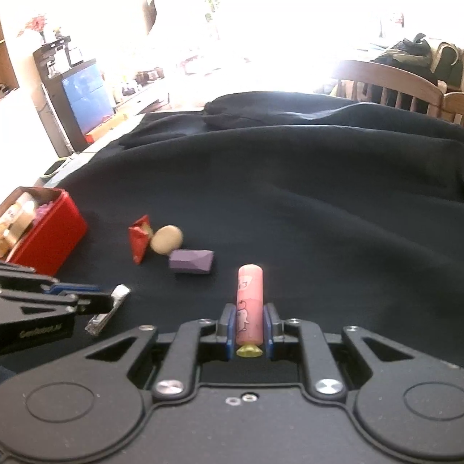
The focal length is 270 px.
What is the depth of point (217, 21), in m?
3.053
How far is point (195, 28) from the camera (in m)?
2.871
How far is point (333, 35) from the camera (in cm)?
306.0
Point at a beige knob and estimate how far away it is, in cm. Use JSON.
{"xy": [168, 239], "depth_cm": 24.7}
